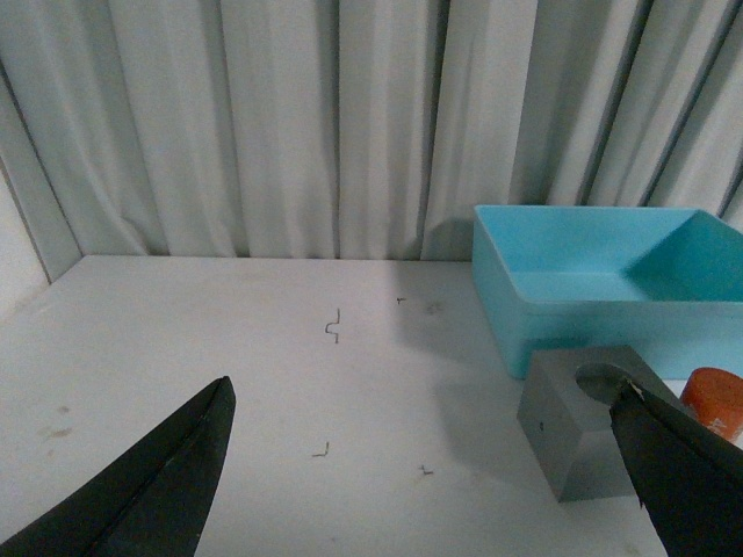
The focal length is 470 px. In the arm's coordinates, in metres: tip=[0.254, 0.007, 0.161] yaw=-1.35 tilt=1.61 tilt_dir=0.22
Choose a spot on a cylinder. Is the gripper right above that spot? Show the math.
Cylinder: at (713, 402)
Going straight down, the gripper lands: below the image
Gap right in the image ≈ 0.258 m
Gap up in the image ≈ 0.186 m
Image right, in the arm's axes = (cos(yaw), sin(yaw)) = (cos(-1.35), sin(-1.35)) = (0.219, -0.976)
Image up, in the arm's axes = (-sin(yaw), cos(yaw)) = (0.976, 0.219)
Move = gap right · image right + gap up · image up = 0.258 · (0.219, -0.976) + 0.186 · (0.976, 0.219) = (0.238, -0.211) m
New position = tip + move = (0.254, 0.007) + (0.238, -0.211) = (0.492, -0.204) m
Length of the move = √(0.238² + (-0.211)²) = 0.318 m
Lined up (within 0.02 m)? 0.318 ≥ 0.02, so no
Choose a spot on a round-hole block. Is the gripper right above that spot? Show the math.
Round-hole block: at (588, 436)
Going straight down, the gripper lands: below the image
Gap right in the image ≈ 0.148 m
Gap up in the image ≈ 0.151 m
Image right, in the arm's axes = (cos(yaw), sin(yaw)) = (cos(-1.35), sin(-1.35)) = (0.219, -0.976)
Image up, in the arm's axes = (-sin(yaw), cos(yaw)) = (0.976, 0.219)
Move = gap right · image right + gap up · image up = 0.148 · (0.219, -0.976) + 0.151 · (0.976, 0.219) = (0.180, -0.111) m
New position = tip + move = (0.254, 0.007) + (0.180, -0.111) = (0.434, -0.104) m
Length of the move = √(0.180² + (-0.111)²) = 0.211 m
Lined up (within 0.02 m)? 0.211 ≥ 0.02, so no
